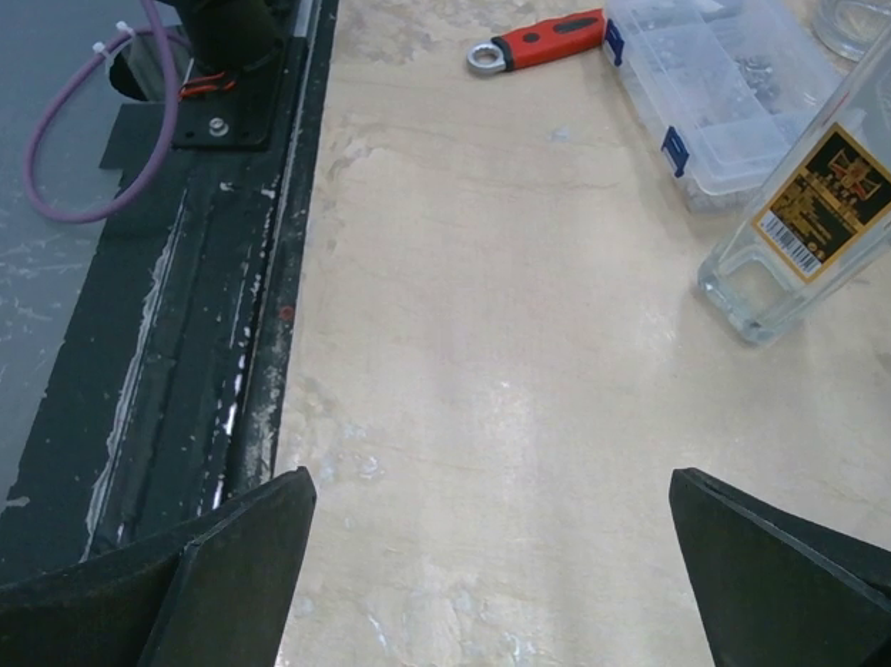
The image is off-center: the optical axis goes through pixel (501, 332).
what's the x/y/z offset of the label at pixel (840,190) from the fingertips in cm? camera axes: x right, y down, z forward (15.8, -10.1, 13.7)
